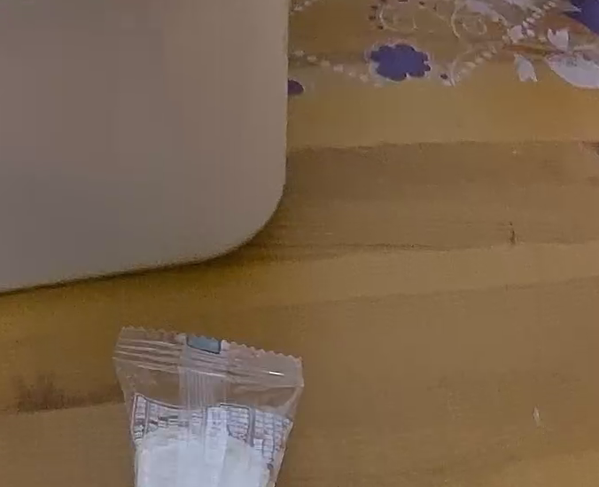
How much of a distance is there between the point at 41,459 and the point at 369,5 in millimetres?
223

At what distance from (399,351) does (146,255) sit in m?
0.077

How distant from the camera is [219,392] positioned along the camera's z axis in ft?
0.497

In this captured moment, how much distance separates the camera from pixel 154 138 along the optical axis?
0.147 metres

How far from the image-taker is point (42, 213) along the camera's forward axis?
165 mm

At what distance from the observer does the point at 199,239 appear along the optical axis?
0.187 metres

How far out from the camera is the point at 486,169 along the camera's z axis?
8.86 inches

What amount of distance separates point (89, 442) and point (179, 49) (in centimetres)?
11.0

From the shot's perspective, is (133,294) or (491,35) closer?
(133,294)

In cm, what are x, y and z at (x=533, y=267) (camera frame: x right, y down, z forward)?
(7.4, 0.5, 20.3)

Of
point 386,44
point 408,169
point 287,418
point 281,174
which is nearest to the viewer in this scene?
point 287,418

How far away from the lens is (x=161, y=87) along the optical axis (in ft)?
0.435

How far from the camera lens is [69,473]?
168 mm

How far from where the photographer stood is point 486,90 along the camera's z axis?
0.248 meters

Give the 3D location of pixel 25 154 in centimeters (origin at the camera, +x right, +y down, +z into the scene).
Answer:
(-6.1, -2.2, 14.4)

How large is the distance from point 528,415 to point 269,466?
0.078 meters

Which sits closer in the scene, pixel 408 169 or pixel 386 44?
pixel 408 169
